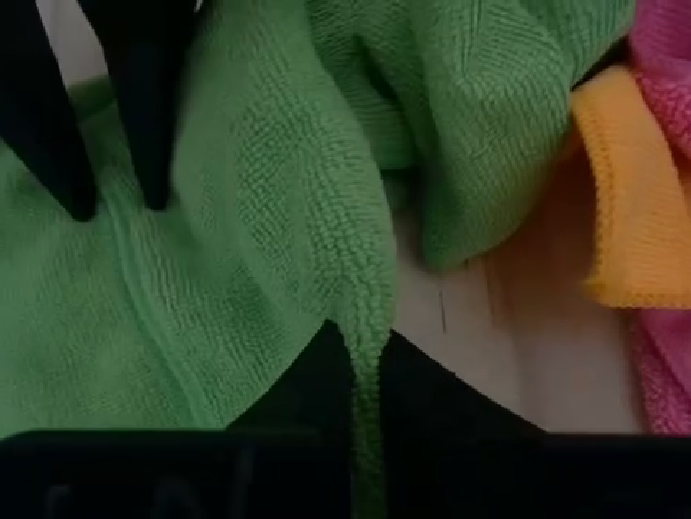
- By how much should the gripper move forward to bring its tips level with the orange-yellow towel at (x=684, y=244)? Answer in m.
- 0.024 m
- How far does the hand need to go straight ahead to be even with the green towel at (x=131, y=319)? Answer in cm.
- 3.9 cm
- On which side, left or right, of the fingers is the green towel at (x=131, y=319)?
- left
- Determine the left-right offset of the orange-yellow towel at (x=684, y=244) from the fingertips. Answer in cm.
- 8.9 cm right
